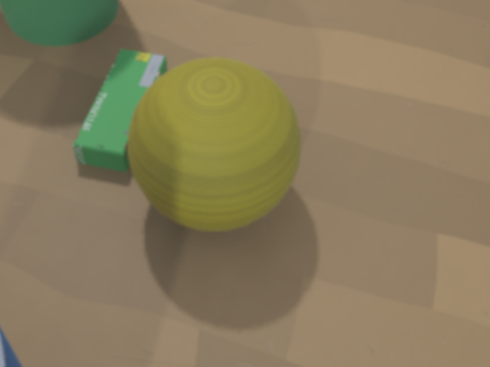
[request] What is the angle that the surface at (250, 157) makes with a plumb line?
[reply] 39 degrees
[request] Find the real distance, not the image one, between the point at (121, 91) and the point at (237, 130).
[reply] 0.09 metres
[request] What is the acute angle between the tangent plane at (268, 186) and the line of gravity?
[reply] 13 degrees
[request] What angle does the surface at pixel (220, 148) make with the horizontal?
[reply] 40 degrees
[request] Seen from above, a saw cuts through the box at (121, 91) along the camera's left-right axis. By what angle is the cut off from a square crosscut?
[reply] 11 degrees
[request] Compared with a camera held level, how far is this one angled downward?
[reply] 54 degrees
